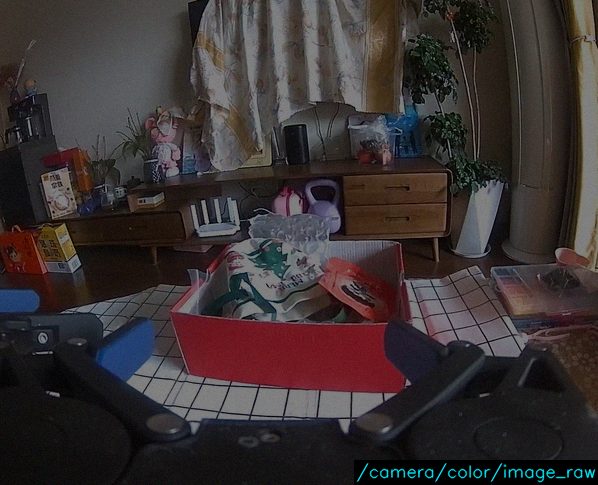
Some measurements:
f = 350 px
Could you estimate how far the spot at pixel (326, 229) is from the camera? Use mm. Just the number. 558
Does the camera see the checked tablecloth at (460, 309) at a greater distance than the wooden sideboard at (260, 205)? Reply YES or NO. NO.
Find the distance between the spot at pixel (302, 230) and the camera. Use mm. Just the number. 565
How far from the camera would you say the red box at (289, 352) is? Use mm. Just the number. 374
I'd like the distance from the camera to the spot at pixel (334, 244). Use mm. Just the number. 541
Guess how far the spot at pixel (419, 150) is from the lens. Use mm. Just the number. 1789
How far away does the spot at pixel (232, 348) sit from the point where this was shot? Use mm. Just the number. 391
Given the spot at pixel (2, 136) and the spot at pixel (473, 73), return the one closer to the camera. spot at pixel (473, 73)
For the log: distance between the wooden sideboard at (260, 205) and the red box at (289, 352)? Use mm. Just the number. 1701
